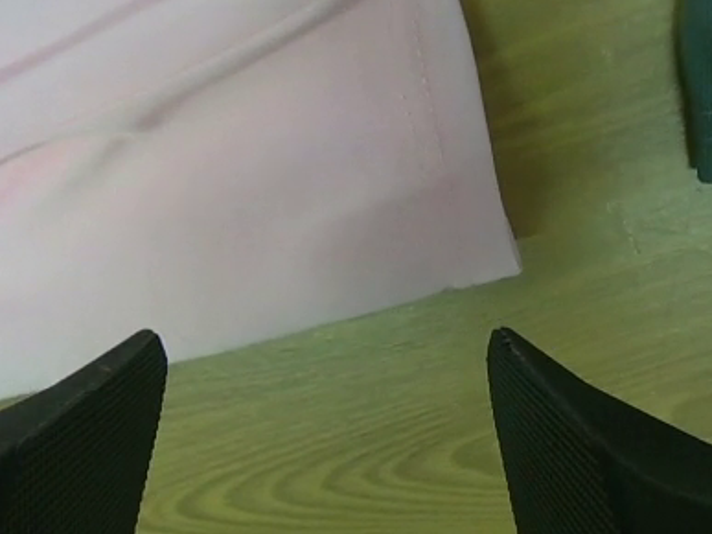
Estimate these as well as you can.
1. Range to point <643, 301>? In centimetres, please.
19.8 centimetres
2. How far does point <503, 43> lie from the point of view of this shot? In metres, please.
0.180 metres
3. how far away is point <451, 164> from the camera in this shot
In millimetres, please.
194 millimetres
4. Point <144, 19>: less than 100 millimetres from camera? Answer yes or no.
no
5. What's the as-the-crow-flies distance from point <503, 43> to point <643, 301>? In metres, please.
0.079 metres
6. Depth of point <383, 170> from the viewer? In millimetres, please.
198 millimetres
